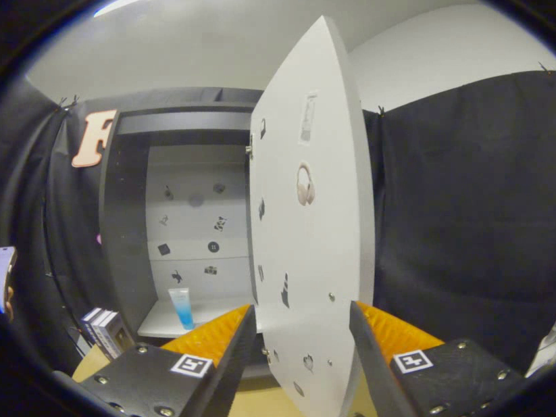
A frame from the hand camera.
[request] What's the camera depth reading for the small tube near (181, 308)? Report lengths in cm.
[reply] roughly 47.3 cm
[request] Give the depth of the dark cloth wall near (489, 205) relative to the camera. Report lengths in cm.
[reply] roughly 52.9 cm
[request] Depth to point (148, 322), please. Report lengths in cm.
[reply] roughly 46.6 cm
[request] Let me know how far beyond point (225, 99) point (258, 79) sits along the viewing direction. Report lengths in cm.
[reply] roughly 18.9 cm
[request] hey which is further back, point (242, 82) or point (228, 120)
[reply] point (242, 82)
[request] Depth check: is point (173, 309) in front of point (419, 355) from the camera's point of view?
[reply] no
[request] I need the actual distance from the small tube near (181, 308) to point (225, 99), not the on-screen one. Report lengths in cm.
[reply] roughly 106.2 cm
